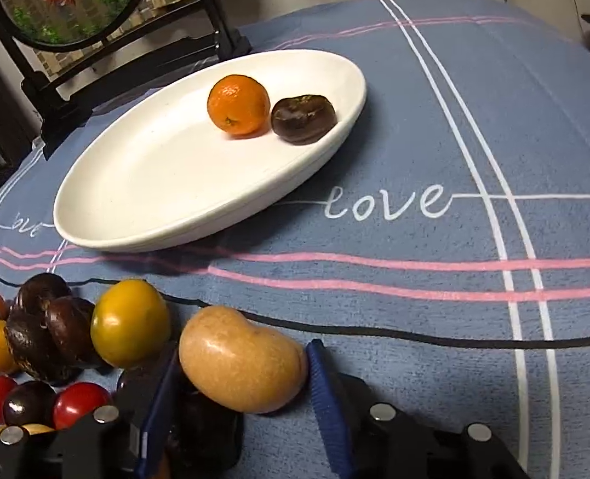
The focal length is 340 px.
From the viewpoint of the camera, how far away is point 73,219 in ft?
0.679

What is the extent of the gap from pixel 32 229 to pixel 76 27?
31.6cm

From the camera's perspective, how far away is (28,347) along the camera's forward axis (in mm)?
122

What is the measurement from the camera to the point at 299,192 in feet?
0.617

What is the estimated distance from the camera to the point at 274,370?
9.7cm

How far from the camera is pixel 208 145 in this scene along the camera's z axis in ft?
0.827

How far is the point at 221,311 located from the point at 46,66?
144.3 centimetres

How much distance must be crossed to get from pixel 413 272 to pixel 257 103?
0.158 m

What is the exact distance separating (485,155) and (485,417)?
0.433 feet

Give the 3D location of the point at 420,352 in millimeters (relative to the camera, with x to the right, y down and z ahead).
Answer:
(47, 39, 111)

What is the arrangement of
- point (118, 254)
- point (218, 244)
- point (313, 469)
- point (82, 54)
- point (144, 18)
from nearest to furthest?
point (313, 469) → point (218, 244) → point (118, 254) → point (144, 18) → point (82, 54)

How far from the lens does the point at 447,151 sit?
6.74 inches

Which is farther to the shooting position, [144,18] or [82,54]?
[82,54]

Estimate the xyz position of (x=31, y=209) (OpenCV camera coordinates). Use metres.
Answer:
(-0.309, -0.042, 0.310)

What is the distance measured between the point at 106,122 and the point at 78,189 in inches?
9.27

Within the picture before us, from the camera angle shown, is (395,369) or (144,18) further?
(144,18)

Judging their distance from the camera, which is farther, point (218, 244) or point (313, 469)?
point (218, 244)

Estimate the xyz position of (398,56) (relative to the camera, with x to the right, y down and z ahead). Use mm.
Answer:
(98, -165, 262)

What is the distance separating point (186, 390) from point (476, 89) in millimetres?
252

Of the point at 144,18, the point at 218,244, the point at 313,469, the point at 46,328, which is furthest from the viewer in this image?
the point at 144,18

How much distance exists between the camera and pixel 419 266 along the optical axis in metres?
0.134

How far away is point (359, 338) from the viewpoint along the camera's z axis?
0.122 m

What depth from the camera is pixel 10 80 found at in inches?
40.76
